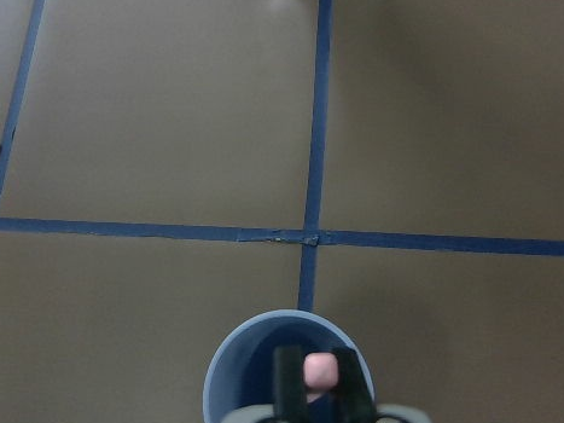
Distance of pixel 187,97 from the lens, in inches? About 16.8 in
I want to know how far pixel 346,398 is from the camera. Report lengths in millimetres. About 134 mm
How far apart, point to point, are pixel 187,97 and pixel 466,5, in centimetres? About 22.1 cm
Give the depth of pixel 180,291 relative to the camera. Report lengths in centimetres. About 39.0 cm
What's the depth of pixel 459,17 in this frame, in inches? About 16.2 in
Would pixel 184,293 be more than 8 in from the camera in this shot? Yes
